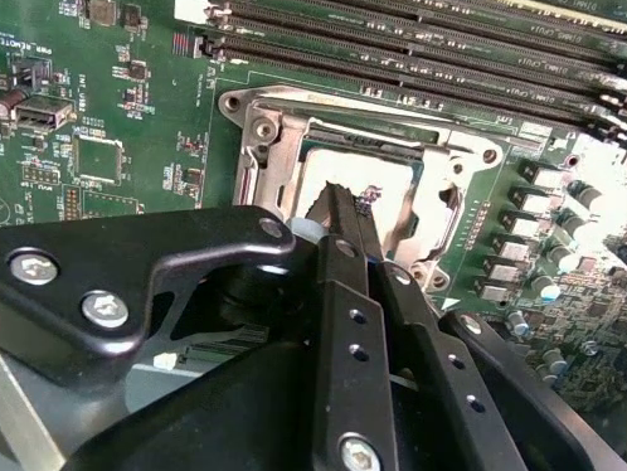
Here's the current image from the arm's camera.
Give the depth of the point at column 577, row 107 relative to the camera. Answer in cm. 17.5 centimeters
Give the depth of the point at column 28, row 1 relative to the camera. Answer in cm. 15.4 centimeters
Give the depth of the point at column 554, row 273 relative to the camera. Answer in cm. 21.0 centimeters
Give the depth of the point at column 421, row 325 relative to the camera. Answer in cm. 10.1 centimeters
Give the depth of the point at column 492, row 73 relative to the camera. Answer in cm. 16.6 centimeters
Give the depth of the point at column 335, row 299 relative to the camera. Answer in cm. 9.4 centimeters
